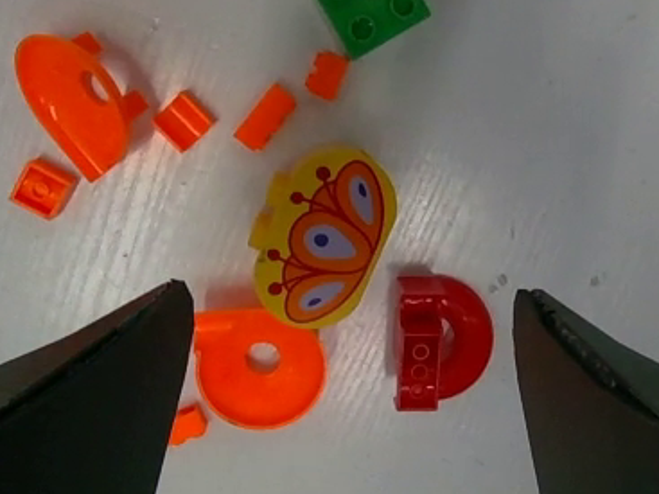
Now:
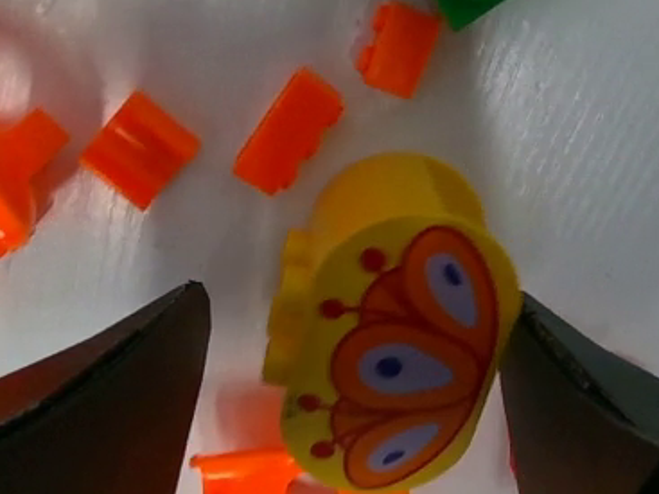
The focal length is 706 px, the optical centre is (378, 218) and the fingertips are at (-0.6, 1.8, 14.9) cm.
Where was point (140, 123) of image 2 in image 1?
[186, 107]
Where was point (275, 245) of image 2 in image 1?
[254, 183]
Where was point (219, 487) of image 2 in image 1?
[206, 337]
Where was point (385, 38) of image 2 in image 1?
[319, 69]
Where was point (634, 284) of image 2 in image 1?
[466, 230]
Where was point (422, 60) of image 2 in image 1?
[339, 80]
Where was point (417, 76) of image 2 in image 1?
[337, 89]
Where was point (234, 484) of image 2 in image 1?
[216, 335]
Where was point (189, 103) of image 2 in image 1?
[213, 98]
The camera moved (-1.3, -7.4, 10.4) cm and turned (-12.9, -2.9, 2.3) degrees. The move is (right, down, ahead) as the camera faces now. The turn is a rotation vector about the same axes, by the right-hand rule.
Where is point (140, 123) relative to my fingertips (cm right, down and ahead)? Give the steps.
In image 1: (186, 107)
Lens distortion: small
With the camera's turn undone = (186, 107) rotated by (12.9, 2.9, -2.3) degrees = (206, -54)
Disparity in y = -54 - 123 = -177 px
Pixels from centre = -54 - 218 = -272 px
Depth = (focal length · move down - pixels from centre · move ahead) / disparity = (706 · (-7.4) - (-272) · 10.4) / (-177) = (-5224.4 - (-2828.8)) / (-177) = -2395.6 / (-177) = 13.5 cm
Right of the camera = (x - centre x) · depth / focal length = (140 - 378) · 13.5 / 706 = -4.6 cm
Down from the camera = (y - centre y) · depth / focal length = (123 - 218) · 13.5 / 706 = -1.8 cm
From the fingertips = (right, down, depth) - fingertips = (-4.6, -1.8, 13.5) - (-0.6, 1.8, 14.9) = (-4.0, -3.6, -1.4) cm
Is that point where the fingertips would close? no
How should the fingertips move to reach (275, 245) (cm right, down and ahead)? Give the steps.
In image 1: (254, 183)
Lens distortion: small
With the camera's turn undone = (254, 183) rotated by (12.9, 2.9, -2.3) degrees = (282, 25)
Disparity in y = 25 - 245 = -220 px
Pixels from centre = 25 - 218 = -193 px
Depth = (focal length · move down - pixels from centre · move ahead) / disparity = (706 · (-7.4) - (-193) · 10.4) / (-220) = (-5224.4 - (-2007.2)) / (-220) = -3217.2 / (-220) = 14.6 cm
Right of the camera = (x - centre x) · depth / focal length = (275 - 378) · 14.6 / 706 = -2.1 cm
Down from the camera = (y - centre y) · depth / focal length = (245 - 218) · 14.6 / 706 = 0.6 cm
From the fingertips = (right, down, depth) - fingertips = (-2.1, 0.6, 14.6) - (-0.6, 1.8, 14.9) = (-1.5, -1.2, -0.3) cm
Is that point where the fingertips would close? maybe
